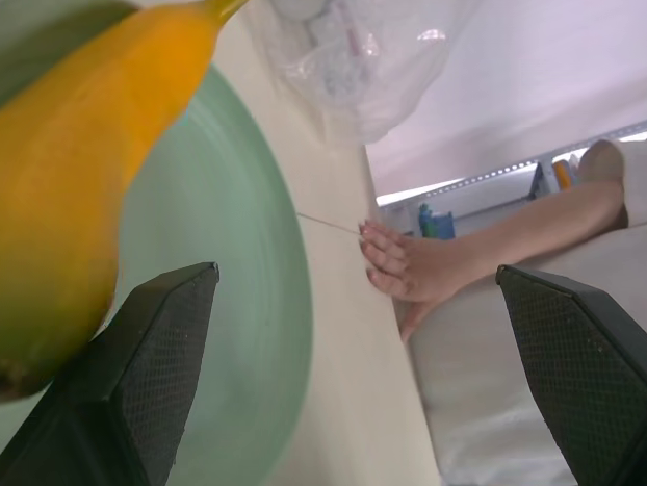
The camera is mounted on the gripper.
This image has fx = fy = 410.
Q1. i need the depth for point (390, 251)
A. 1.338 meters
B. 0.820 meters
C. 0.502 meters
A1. C

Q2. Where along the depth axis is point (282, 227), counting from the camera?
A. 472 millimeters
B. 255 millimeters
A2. B

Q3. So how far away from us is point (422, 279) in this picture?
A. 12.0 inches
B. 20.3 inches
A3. B

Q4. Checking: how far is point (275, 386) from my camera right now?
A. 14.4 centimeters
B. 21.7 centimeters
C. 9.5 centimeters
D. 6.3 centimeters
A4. B

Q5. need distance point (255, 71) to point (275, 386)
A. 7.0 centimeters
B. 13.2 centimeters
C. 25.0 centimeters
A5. C

